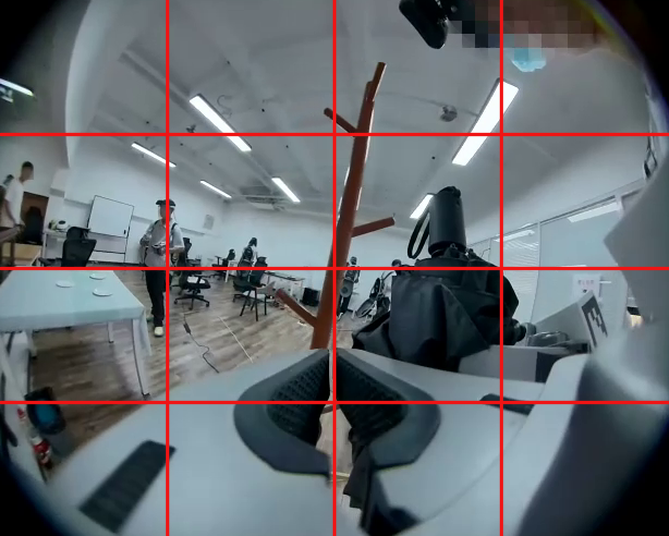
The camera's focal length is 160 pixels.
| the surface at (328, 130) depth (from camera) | 2.83 meters |
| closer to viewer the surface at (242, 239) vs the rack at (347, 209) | The rack at (347, 209) |
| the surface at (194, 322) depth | 2.23 meters |
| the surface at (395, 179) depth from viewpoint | 3.78 meters |
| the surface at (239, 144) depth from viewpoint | 2.39 meters |
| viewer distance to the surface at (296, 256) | 5.54 meters |
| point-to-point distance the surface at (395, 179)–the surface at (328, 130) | 2.02 meters |
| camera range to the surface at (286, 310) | 4.12 meters |
